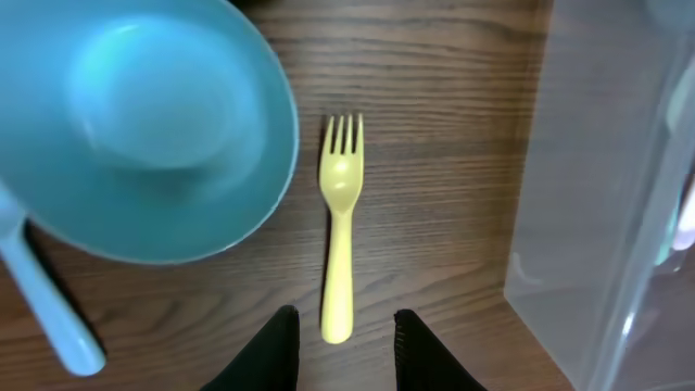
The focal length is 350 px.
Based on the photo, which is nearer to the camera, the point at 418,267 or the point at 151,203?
the point at 151,203

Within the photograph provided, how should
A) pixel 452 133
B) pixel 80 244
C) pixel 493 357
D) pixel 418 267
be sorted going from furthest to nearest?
pixel 493 357
pixel 418 267
pixel 452 133
pixel 80 244

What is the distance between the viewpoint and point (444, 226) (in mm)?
239

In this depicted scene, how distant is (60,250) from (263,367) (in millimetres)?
205

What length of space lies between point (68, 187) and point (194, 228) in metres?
0.057

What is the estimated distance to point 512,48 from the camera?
0.663 feet

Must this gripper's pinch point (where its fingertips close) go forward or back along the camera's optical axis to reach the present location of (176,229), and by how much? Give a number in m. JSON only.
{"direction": "forward", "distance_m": 0.079}

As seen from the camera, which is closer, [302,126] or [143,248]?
[143,248]

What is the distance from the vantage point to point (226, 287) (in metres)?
0.228

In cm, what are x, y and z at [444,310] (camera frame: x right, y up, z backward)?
(7.3, -8.6, -26.7)

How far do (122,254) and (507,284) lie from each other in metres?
0.253

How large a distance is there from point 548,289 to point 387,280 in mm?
137

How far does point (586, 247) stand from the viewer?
269mm

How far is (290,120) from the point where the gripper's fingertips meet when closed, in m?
0.090

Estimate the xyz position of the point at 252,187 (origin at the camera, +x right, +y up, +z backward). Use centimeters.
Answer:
(-5.0, 0.5, -18.2)

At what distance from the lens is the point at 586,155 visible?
0.238 metres

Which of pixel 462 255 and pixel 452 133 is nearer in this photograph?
pixel 452 133

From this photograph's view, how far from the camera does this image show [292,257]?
0.748ft

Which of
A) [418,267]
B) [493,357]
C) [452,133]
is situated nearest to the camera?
[452,133]

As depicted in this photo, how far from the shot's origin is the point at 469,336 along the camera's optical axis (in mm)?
283

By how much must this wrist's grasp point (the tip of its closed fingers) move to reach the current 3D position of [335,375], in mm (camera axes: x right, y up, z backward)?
(-10, -105, -177)

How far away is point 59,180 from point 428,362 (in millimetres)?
174

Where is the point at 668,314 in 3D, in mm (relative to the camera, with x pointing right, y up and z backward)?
(286, -105, -312)

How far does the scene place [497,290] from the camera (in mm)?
269

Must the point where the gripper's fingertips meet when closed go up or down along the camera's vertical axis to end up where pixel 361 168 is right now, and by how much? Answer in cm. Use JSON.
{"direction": "up", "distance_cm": 5.0}

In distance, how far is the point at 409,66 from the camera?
0.196 m

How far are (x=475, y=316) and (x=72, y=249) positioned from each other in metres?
0.276
